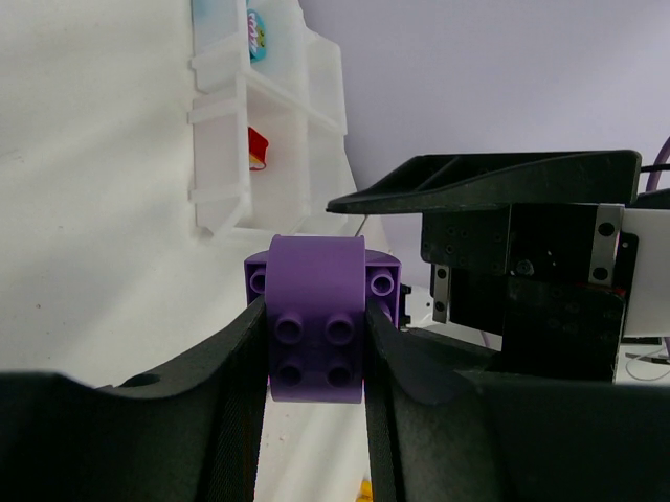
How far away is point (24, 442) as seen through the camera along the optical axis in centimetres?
3.4

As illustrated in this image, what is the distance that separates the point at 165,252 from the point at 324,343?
0.339 m

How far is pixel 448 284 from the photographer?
0.229 m

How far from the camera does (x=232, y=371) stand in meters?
0.086

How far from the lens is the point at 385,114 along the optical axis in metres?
0.783

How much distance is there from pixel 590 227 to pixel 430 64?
612mm

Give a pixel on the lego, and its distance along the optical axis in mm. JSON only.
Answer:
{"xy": [318, 329], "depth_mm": 127}

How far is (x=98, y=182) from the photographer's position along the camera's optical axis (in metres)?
0.360

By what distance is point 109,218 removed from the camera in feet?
1.204

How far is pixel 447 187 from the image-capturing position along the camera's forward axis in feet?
0.542

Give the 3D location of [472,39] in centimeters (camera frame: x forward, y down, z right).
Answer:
(65.6, -34.7, 22.5)

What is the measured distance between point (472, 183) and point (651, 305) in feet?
0.324

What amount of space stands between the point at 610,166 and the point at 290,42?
470mm

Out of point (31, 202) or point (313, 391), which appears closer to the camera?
point (313, 391)

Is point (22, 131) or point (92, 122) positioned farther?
point (92, 122)

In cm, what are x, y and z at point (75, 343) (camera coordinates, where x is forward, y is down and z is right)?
(33.5, 7.4, -21.3)

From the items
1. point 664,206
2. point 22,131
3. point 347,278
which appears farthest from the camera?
point 22,131

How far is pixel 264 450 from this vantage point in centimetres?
54.3
